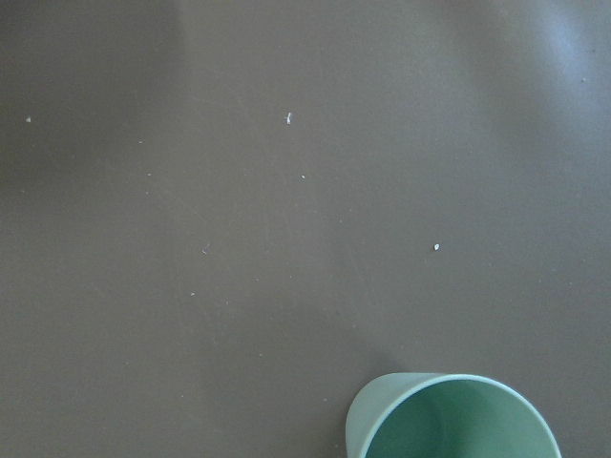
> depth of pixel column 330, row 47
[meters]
0.274 m
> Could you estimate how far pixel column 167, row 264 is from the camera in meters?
0.241 m
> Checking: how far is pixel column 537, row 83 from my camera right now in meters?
0.282 m
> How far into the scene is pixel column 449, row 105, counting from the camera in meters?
0.273 m
